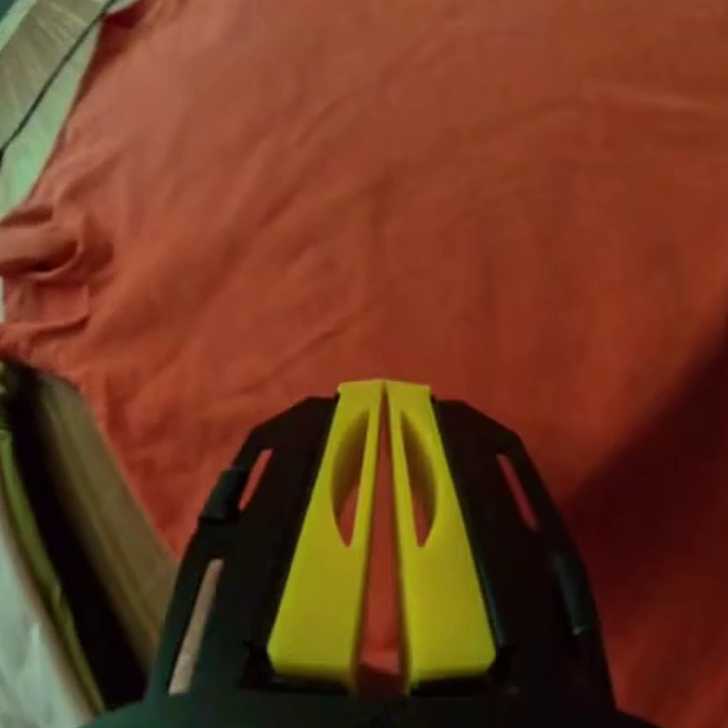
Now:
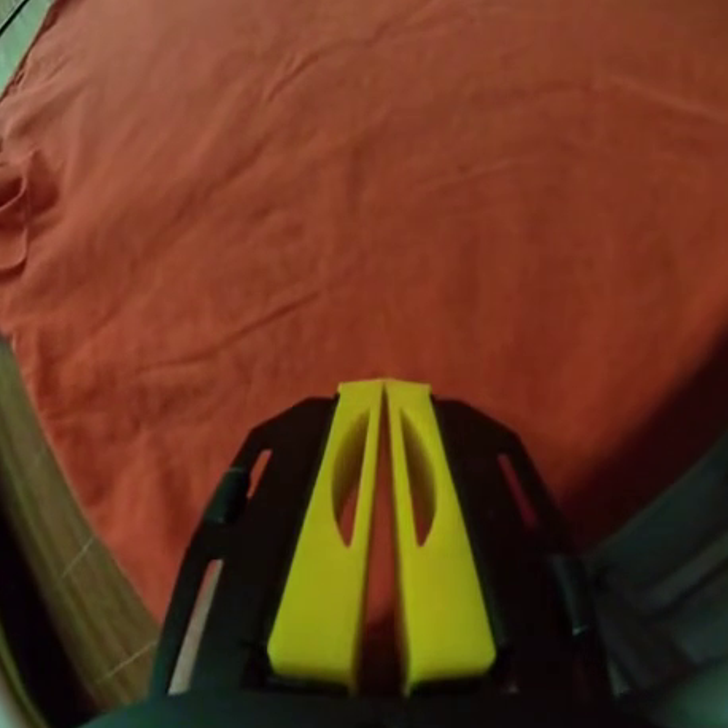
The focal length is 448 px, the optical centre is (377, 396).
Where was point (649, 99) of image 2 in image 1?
[639, 103]
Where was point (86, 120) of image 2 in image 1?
[131, 181]
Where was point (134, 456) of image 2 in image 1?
[200, 482]
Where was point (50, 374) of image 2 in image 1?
[118, 413]
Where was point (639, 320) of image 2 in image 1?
[650, 316]
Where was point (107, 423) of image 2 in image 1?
[174, 454]
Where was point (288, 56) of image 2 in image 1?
[306, 107]
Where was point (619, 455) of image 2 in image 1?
[643, 446]
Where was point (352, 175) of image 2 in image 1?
[375, 212]
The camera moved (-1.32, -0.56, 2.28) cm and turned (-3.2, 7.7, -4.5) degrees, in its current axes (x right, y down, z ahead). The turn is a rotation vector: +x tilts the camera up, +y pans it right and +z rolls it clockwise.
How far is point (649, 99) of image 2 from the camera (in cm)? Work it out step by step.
Match in image 1: (639, 103)
Lens distortion: too large to triangulate
Estimated depth ≈ 19.4 cm
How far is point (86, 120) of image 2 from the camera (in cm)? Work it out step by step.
Match in image 1: (131, 181)
Lens distortion: too large to triangulate
Estimated depth ≈ 31.3 cm
